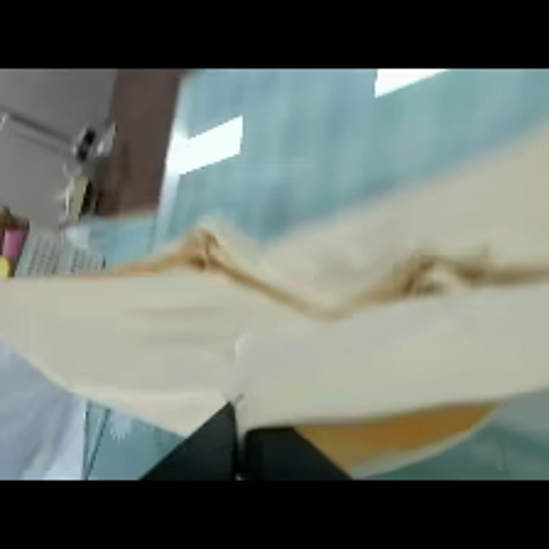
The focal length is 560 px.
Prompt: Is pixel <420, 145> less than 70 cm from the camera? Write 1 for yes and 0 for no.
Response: 1

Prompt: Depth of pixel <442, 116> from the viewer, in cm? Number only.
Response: 41.0

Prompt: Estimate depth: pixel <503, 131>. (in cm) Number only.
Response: 36.8

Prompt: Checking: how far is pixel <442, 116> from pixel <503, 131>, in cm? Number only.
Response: 5.4

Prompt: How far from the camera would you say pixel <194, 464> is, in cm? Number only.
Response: 13.8

